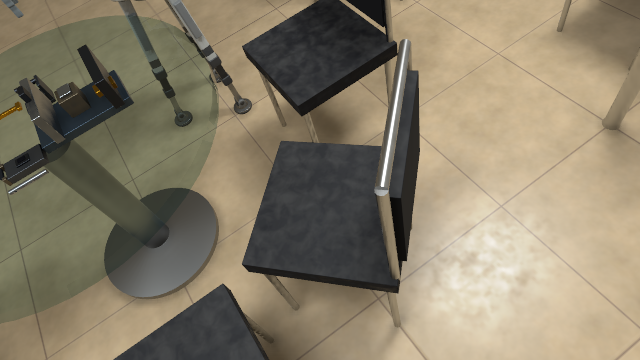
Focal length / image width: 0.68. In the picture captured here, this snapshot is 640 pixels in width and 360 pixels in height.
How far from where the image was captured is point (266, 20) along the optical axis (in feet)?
8.706

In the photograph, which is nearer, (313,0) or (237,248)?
(237,248)

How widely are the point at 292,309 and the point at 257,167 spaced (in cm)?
70.5

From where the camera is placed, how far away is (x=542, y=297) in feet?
4.957

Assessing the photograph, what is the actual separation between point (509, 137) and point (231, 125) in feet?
4.319

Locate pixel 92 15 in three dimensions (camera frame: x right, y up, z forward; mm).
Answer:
(-1595, 1153, 3081)

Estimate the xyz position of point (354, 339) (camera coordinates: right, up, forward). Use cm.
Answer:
(12.2, -56.6, 156.0)

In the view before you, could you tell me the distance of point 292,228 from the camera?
1.276m

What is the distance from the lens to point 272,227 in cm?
129.1

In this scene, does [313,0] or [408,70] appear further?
[313,0]

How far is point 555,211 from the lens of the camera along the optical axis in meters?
1.664

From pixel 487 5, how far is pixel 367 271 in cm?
183.1

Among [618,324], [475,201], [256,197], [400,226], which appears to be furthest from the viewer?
[256,197]

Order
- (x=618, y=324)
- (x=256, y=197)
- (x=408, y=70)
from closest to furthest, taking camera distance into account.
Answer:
(x=408, y=70) < (x=618, y=324) < (x=256, y=197)

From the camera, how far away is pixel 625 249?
1.541m

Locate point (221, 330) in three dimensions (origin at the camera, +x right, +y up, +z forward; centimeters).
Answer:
(-25.9, -39.5, 115.4)

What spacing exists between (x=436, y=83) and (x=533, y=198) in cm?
72.8

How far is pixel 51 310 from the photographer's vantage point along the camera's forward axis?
1.870 metres

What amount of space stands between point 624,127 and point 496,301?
0.933 meters

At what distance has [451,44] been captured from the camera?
2240 mm

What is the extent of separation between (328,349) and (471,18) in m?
1.806

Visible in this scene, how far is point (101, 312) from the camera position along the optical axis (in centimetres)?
181.7

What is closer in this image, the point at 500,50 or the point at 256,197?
the point at 256,197
